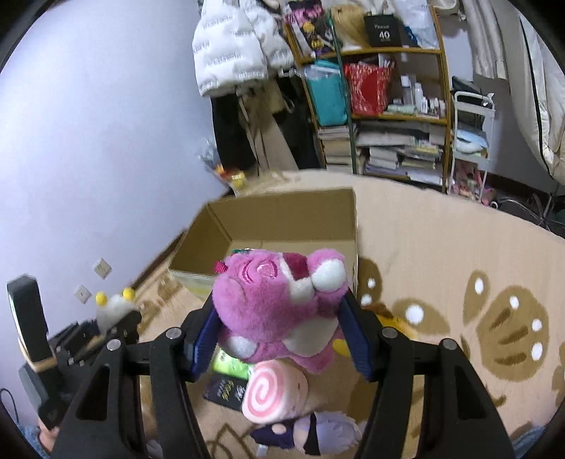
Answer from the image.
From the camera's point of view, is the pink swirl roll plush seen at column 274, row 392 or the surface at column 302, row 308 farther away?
That's the pink swirl roll plush seen at column 274, row 392.

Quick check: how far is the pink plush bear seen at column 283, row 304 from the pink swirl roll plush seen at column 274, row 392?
roughly 6.3 inches

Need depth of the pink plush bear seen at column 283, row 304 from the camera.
Its depth is about 3.5 inches.

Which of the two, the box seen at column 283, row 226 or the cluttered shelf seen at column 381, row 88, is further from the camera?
That would be the cluttered shelf.

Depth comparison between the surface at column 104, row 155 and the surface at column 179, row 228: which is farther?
the surface at column 179, row 228

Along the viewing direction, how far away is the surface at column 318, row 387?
Around 8.5 inches.

